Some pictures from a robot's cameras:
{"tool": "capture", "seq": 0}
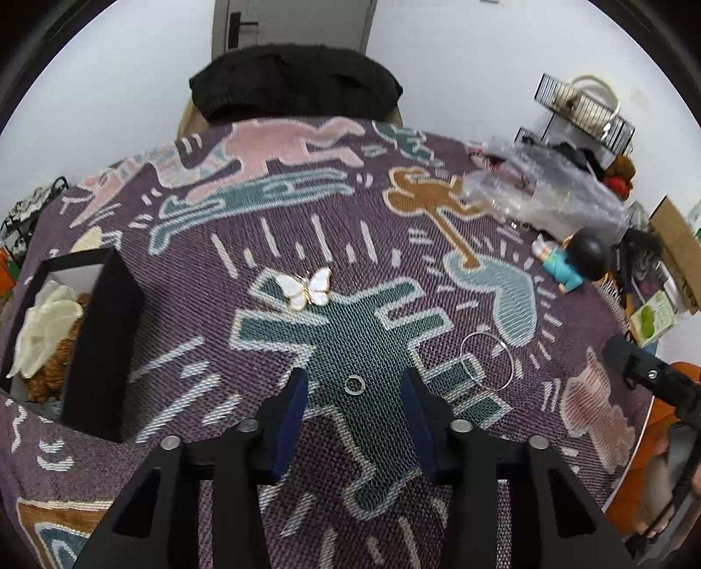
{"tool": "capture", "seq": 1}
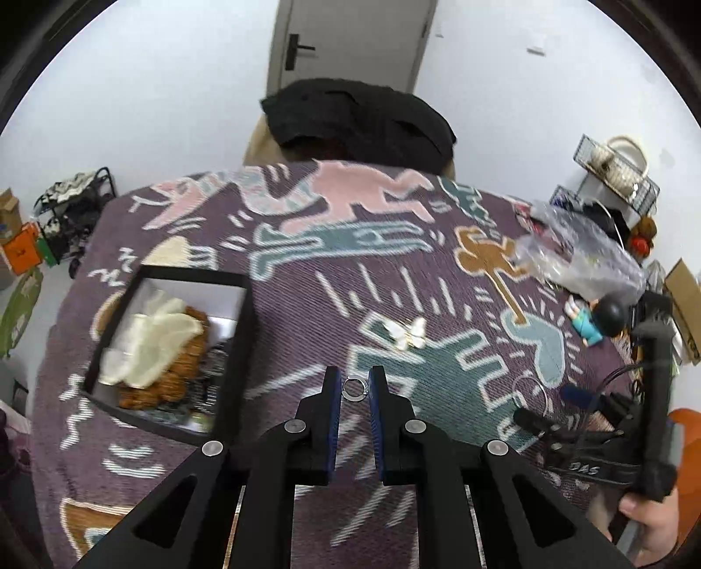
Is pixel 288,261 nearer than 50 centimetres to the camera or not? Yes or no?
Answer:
Yes.
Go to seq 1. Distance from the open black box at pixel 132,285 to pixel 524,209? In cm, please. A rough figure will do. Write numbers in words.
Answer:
Seventy centimetres.
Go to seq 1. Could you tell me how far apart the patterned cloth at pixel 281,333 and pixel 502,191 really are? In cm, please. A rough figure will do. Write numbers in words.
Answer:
One hundred nine centimetres.
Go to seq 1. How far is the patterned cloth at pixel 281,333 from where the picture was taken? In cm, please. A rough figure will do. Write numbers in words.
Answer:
Twenty-two centimetres.
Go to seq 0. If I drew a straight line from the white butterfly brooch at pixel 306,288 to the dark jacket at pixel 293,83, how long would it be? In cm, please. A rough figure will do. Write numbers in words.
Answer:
Fifty-two centimetres.
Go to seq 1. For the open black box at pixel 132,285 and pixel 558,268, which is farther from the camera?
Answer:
Pixel 558,268.
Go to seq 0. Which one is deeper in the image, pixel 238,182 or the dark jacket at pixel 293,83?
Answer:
The dark jacket at pixel 293,83.
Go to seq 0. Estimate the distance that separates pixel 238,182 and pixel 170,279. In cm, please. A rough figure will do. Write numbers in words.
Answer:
Fifteen centimetres.
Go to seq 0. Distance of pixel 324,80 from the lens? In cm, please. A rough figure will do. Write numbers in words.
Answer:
Forty-two centimetres.
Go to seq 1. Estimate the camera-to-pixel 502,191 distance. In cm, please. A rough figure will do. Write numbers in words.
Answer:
Ninety-two centimetres.
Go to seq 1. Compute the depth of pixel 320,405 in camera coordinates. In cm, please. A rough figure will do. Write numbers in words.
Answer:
Nine centimetres.
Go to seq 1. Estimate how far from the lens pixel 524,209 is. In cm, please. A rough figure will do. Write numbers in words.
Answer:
Fifty-one centimetres.
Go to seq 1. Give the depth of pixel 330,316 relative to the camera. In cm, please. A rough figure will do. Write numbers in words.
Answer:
Twenty-four centimetres.
